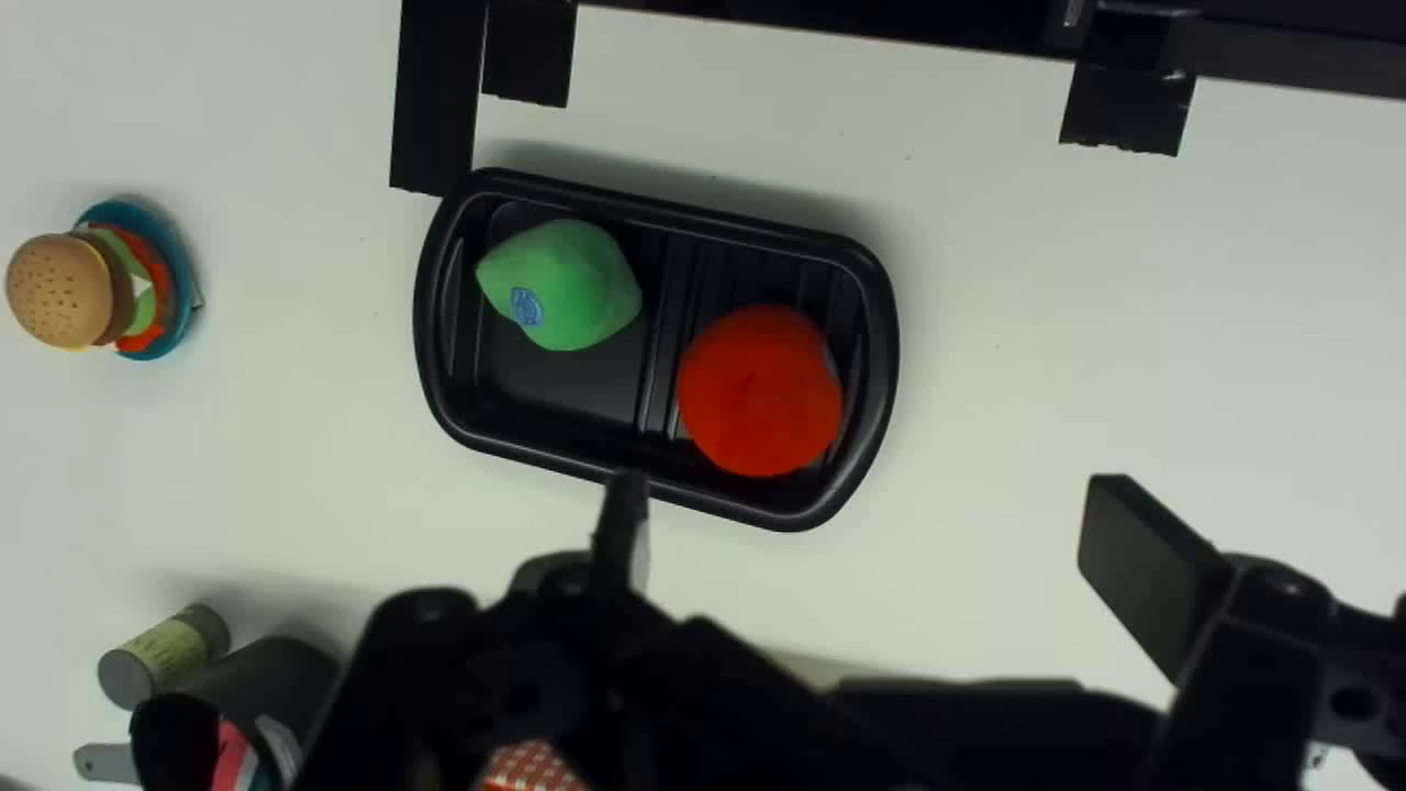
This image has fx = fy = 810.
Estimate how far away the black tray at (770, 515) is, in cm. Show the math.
Physical span ≈ 25.6 cm
Edge pixels: (413, 301), (894, 401)
Span in the image = sqrt((894 - 413)^2 + (401 - 301)^2) = 491 px
Depth = focal length * physical span / span in the image = 810 * 25.6 / 491 = 42.2 cm
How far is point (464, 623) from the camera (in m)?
0.106
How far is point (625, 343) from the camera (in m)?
0.436
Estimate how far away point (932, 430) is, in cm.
41.0
